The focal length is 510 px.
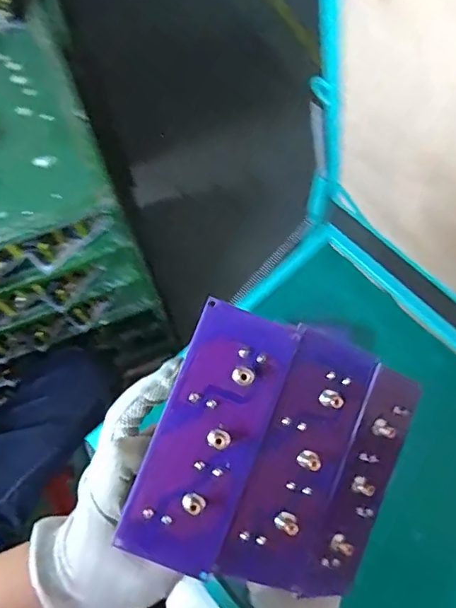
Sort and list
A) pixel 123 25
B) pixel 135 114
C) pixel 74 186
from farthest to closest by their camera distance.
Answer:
pixel 135 114 > pixel 123 25 > pixel 74 186

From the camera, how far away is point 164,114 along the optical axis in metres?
1.615

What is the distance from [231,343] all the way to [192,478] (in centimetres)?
7.3

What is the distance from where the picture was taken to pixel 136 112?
1.598 meters

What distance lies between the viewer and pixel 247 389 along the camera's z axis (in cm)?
27.0

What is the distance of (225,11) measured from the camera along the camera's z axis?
142.8 cm

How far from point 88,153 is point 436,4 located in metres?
0.502

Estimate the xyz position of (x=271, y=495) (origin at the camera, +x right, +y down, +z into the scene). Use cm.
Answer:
(2.4, 10.4, 27.4)

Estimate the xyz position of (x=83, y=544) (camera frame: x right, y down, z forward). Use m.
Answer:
(-0.081, 0.135, 0.285)

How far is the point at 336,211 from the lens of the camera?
858 millimetres

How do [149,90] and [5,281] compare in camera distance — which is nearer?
[5,281]

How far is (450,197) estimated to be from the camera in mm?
546

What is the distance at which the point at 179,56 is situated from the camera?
151.3 centimetres

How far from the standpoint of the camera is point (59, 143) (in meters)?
0.747

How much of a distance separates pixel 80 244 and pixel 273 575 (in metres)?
0.622

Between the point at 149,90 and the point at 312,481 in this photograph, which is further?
the point at 149,90

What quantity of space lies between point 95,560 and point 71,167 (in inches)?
22.20

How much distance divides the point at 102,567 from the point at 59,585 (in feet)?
0.138

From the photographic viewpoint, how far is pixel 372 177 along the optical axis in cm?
65.2

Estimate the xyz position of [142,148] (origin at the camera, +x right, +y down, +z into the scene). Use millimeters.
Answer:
(-284, -519, 1677)

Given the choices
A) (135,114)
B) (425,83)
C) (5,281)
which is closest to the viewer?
(425,83)

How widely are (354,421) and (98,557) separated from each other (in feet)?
0.525

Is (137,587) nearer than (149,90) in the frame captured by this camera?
Yes
